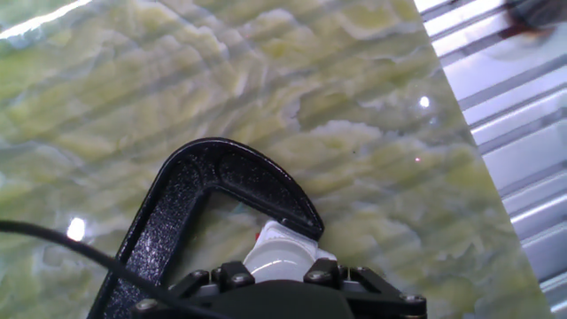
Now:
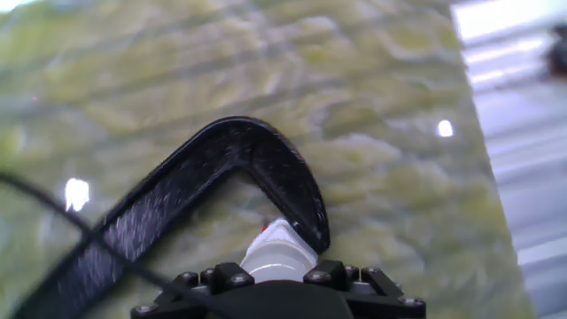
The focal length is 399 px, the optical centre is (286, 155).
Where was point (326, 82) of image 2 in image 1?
[293, 74]
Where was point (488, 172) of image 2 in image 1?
[469, 139]
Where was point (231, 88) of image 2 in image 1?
[200, 95]
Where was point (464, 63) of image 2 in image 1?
[425, 32]
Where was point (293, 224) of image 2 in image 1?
[282, 221]
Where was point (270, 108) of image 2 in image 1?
[243, 108]
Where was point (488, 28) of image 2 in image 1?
out of view
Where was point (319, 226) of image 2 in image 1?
[308, 216]
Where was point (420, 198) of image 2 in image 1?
[405, 175]
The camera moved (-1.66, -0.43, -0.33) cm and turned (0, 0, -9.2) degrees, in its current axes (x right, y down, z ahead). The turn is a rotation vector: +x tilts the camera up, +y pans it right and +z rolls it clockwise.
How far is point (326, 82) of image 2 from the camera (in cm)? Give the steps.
Match in image 1: (293, 74)
Lens distortion: small
Without the rotation = (293, 74) rotated by (0, 0, 9.2) degrees = (306, 76)
Parallax in x = 306 - 326 = -20 px
Pixels from centre = 306 - 286 = 20 px
Depth = (focal length * move right - pixels from centre * move ahead) / parallax = (399 * (-1.66) - 20 * (-0.33)) / (-20) = (-662.34 - (-6.6)) / (-20) = -655.74 / (-20) = 32.8 cm
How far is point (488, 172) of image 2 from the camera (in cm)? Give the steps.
Match in image 1: (469, 139)
Lens distortion: small
Without the rotation = (469, 139) rotated by (0, 0, 9.2) degrees = (469, 168)
Parallax in x = 469 - 488 = -19 px
Pixels from centre = 469 - 286 = 183 px
Depth = (focal length * move right - pixels from centre * move ahead) / parallax = (399 * (-1.66) - 183 * (-0.33)) / (-19) = (-662.34 - (-60.39)) / (-19) = -601.95 / (-19) = 31.7 cm
